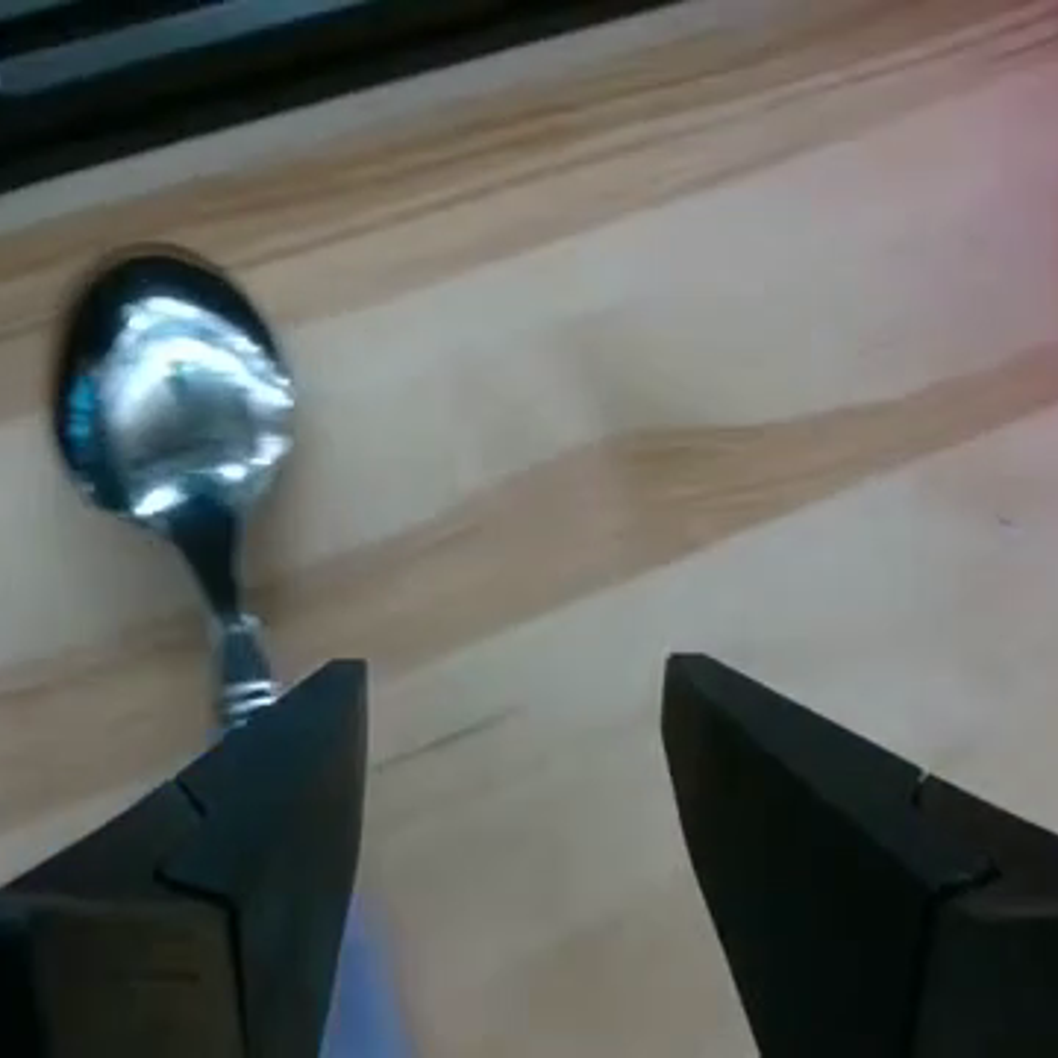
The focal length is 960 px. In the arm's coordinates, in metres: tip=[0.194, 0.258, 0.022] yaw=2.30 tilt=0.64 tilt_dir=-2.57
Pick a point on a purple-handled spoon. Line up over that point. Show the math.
Purple-handled spoon: pixel (177, 442)
Going straight down, the gripper lands at: (486, 728)
Error right in the picture ≈ -0.046 m
Error up in the picture ≈ 0.040 m
Picture right, in the arm's axes = (cos(yaw), sin(yaw)) = (cos(2.30), sin(2.30)) = (-0.666, 0.746)
Picture up, in the arm's axes = (-sin(yaw), cos(yaw)) = (-0.746, -0.666)
Move = error right × picture right + error up × picture up = -0.046 × (-0.666, 0.746) + 0.040 × (-0.746, -0.666) = (0.001, -0.061) m
Target = tip + move = (0.194, 0.258) + (0.001, -0.061) = (0.195, 0.197) m
Distance to move = √(0.001² + (-0.061)²) = 0.061 m
Lined up to begin with (within 0.02 m)? 0.061 ≥ 0.02, so no
